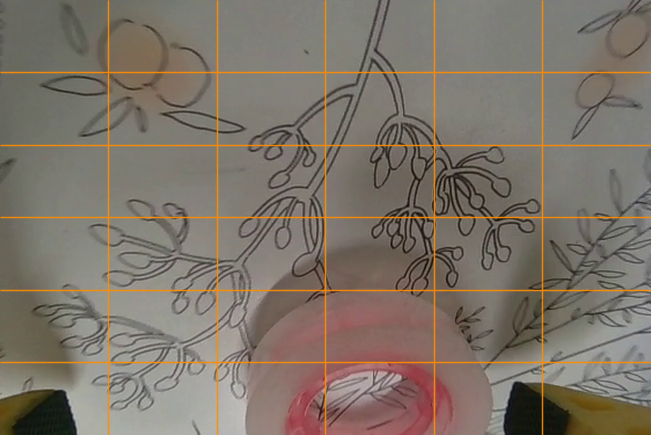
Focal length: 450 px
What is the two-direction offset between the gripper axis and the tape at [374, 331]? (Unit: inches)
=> right by 0.6, up by 0.8
